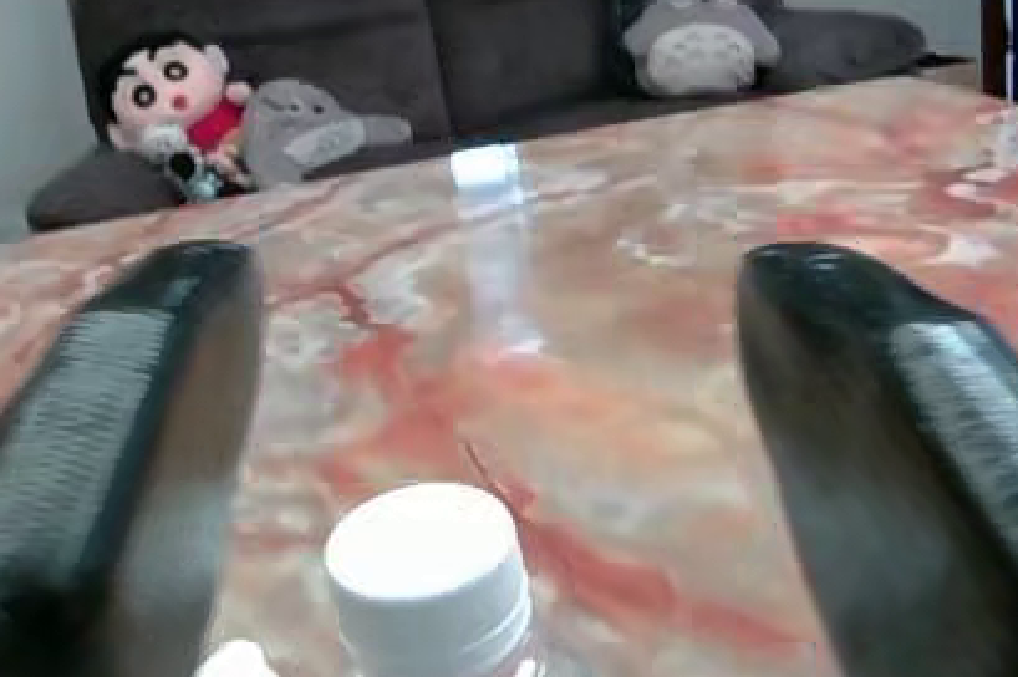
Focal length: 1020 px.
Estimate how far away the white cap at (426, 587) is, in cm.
14.3
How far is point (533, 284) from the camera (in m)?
0.604
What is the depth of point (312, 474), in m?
0.439
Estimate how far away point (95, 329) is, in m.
0.074
